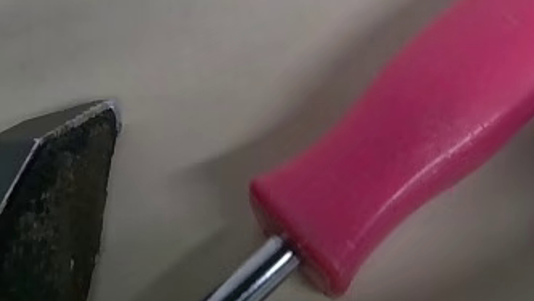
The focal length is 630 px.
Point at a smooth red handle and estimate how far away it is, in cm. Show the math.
Location: (501, 52)
Endpoints: (434, 23), (525, 122)
Size in the image = √((525 − 434)² + (122 − 23)²) = 134 px
True size ≈ 2.0 cm
Distance = focal length × true size ÷ size in the image = 630 × 2.0 ÷ 134 = 9.4 cm
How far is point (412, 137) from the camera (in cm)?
8.5
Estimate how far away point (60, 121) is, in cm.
8.6
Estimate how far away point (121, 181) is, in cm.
9.7
